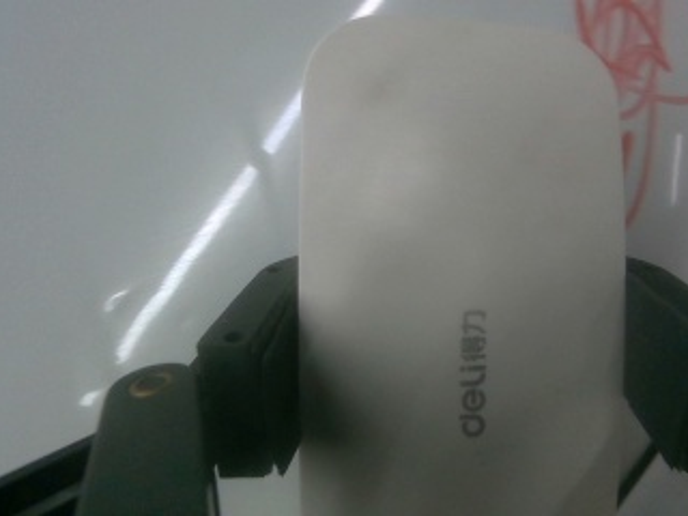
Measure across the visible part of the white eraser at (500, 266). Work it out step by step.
Real span ≈ 6.1 cm
Opposite edges: (299, 266), (624, 266)
Span in the image = 624 - 299 = 325 px
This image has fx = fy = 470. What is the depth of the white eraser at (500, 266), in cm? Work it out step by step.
Depth = focal length · real span / span in the image = 470 · 6.1 / 325 = 8.8 cm
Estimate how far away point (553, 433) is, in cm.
8.6
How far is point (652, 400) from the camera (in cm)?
7.9
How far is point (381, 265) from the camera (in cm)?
8.3
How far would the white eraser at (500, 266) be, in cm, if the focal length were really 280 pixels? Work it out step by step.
Depth = focal length · real span / span in the image = 280 · 6.1 / 325 = 5.3 cm
